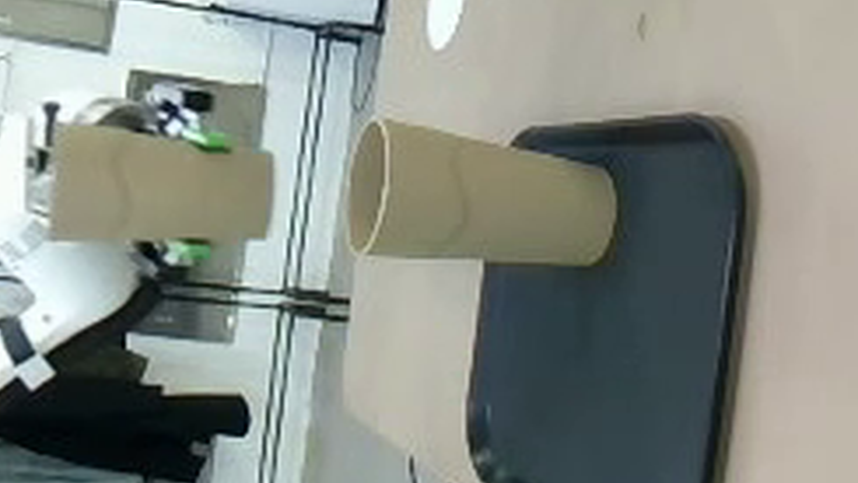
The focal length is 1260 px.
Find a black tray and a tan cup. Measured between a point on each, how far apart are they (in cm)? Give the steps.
Black tray: at (600, 365), depth ≈ 78.9 cm
Tan cup: at (429, 190), depth ≈ 74.1 cm
Offset across the image ≈ 15.5 cm
Depth offset = 78.9 − 74.1 = 4.8 cm
Straight-line distance = √(offset across the image² + depth offset²) = √(15.5² + 4.8²) = 16.2 cm
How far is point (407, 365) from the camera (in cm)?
115.6
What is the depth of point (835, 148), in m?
0.593
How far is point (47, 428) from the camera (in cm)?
425.1
